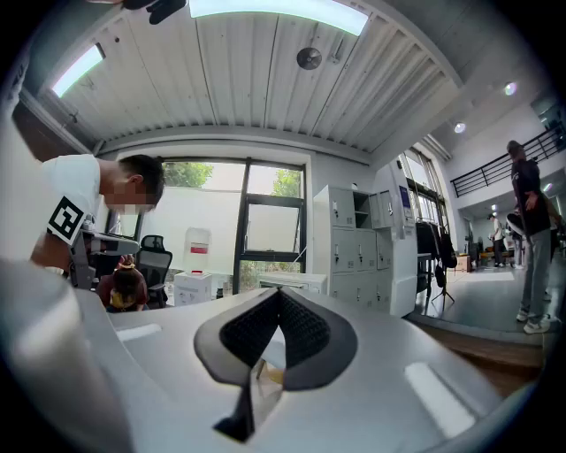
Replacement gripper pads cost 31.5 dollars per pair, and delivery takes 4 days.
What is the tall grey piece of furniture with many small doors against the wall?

It is a set of lockers.

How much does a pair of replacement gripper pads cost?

31.5 dollars

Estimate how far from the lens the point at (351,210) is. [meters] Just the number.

1.3

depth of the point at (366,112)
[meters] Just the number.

1.2

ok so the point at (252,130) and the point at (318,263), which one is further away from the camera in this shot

point at (252,130)

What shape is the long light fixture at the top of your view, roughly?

A long, curved strip

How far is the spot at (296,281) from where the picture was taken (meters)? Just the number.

0.7

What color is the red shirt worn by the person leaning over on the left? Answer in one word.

White

